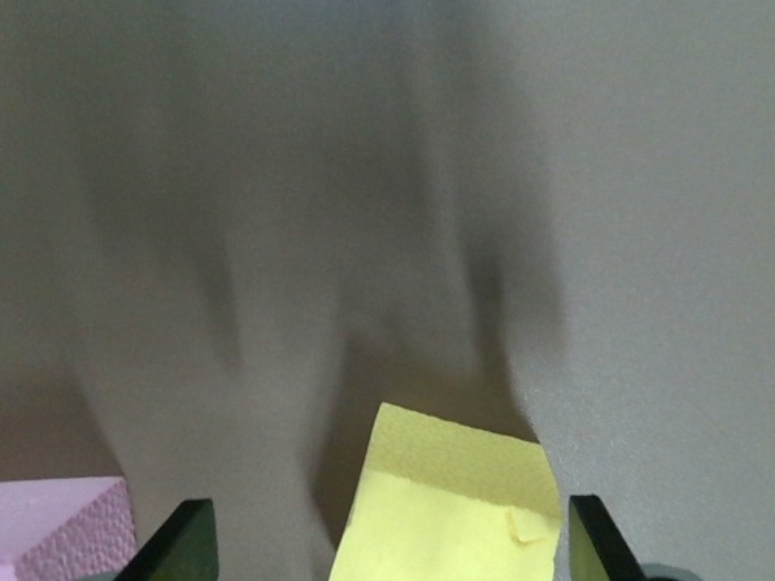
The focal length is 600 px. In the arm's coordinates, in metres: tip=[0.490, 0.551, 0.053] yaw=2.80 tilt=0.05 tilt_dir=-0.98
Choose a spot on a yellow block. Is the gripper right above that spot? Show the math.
Yellow block: pixel (445, 556)
Where the gripper would land: (393, 505)
Gap right in the image: about 0.015 m
Gap up in the image: about -0.014 m
Image right, in the arm's axes = (cos(yaw), sin(yaw)) = (cos(2.80), sin(2.80)) = (-0.942, 0.335)
Image up, in the arm's axes = (-sin(yaw), cos(yaw)) = (-0.335, -0.942)
Move = gap right * image right + gap up * image up = 0.015 * (-0.942, 0.335) + (-0.014) * (-0.335, -0.942) = (-0.009, 0.018) m
Target = tip + move = (0.490, 0.551) + (-0.009, 0.018) = (0.481, 0.569) m
Length of the move = sqrt((-0.009)^2 + 0.018^2) = 0.02012 m
Lined up (within 0.02 m)? 0.02012 >= 0.02, so no
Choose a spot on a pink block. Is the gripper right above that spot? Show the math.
Pink block: pixel (14, 539)
Where the gripper would land: (393, 505)
Gap right in the image: about -0.118 m
Gap up in the image: about -0.018 m
Image right, in the arm's axes = (cos(yaw), sin(yaw)) = (cos(2.80), sin(2.80)) = (-0.942, 0.335)
Image up, in the arm's axes = (-sin(yaw), cos(yaw)) = (-0.335, -0.942)
Move = gap right * image right + gap up * image up = -0.118 * (-0.942, 0.335) + (-0.018) * (-0.335, -0.942) = (0.117, -0.023) m
Target = tip + move = (0.490, 0.551) + (0.117, -0.023) = (0.607, 0.528) m
Length of the move = sqrt(0.117^2 + (-0.023)^2) = 0.119 m
Lined up (within 0.02 m)? 0.119 >= 0.02, so no
